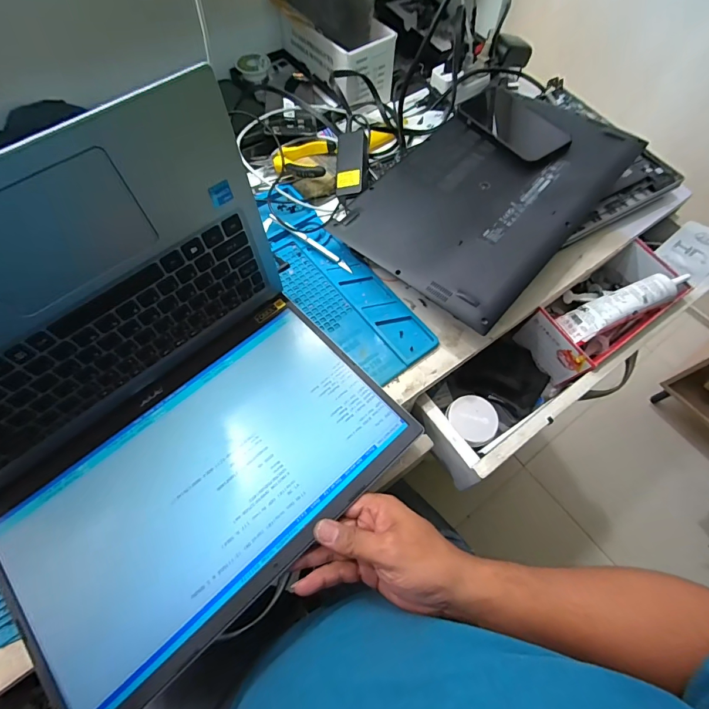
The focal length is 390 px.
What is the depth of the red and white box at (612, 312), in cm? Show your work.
Opposite edges: (535, 364), (664, 261)
Physical size across the line of sight: about 21.0 cm
Size in pixels = sqrt((664 - 535)^2 + (364 - 261)^2) = 165 px
Depth = focal length * physical size / size in pixels = 390 * 21.0 / 165 = 49.6 cm
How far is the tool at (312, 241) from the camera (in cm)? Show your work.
Opposite edges: (264, 220), (351, 273)
Physical size across the line of sight: about 12.8 cm
Size in pixels = sqrt((351 - 264)^2 + (273 - 220)^2) = 102 px
Depth = focal length * physical size / size in pixels = 390 * 12.8 / 102 = 48.9 cm
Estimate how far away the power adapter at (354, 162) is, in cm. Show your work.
Opposite edges: (353, 131), (351, 196)
Physical size across the line of sight: about 8.7 cm
Size in pixels = sqrt((353 - 351)^2 + (196 - 131)^2) = 65 px
Depth = focal length * physical size / size in pixels = 390 * 8.7 / 65 = 52.2 cm
